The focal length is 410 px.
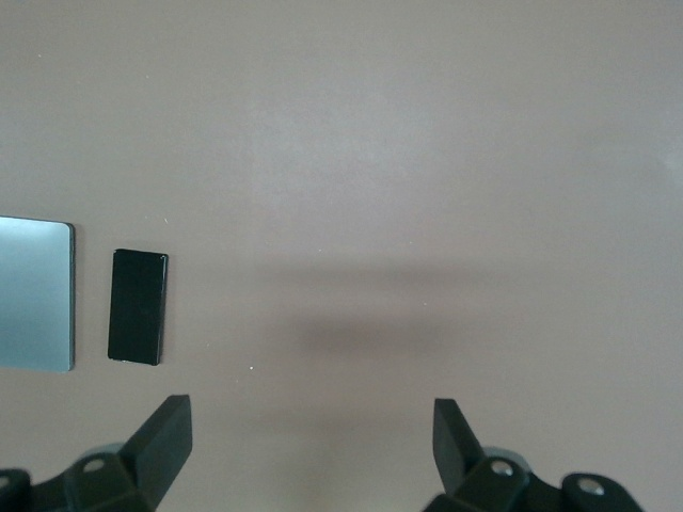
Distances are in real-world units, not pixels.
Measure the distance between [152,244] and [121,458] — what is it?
49.5 cm

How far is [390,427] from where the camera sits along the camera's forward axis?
0.590 meters

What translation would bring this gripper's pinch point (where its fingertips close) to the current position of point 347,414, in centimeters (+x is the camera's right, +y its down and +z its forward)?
(1.5, 16.4, 42.5)

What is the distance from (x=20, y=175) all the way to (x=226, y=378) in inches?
15.38

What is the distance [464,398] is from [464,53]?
1.517ft

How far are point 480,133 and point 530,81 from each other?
0.090 metres

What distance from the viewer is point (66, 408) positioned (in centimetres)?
59.5

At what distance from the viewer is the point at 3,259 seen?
0.559 metres

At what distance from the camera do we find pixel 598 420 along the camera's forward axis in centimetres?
58.3

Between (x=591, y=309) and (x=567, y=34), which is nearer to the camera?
(x=567, y=34)

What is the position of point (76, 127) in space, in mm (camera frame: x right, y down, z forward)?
(-354, -172, 540)

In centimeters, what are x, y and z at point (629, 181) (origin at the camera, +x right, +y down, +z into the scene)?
(37.5, -10.0, 53.8)

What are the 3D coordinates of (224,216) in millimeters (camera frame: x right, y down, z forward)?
(-160, -56, 553)

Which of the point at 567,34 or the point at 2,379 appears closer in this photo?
the point at 567,34

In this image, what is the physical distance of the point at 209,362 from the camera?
582 mm

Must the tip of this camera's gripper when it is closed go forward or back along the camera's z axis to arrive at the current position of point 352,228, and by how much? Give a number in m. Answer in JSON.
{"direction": "forward", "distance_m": 0.389}

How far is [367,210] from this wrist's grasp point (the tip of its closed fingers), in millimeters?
406

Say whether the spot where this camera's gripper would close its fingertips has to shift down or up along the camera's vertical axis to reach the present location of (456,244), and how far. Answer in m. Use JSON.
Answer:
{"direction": "up", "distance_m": 0.077}

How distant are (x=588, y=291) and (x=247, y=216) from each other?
47.4 centimetres

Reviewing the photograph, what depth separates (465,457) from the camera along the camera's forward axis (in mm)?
113

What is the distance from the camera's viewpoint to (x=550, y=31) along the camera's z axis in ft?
1.686

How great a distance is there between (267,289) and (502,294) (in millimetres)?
321

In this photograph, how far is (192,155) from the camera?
54.3 centimetres

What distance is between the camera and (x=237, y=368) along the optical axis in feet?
1.912

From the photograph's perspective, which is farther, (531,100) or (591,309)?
(591,309)
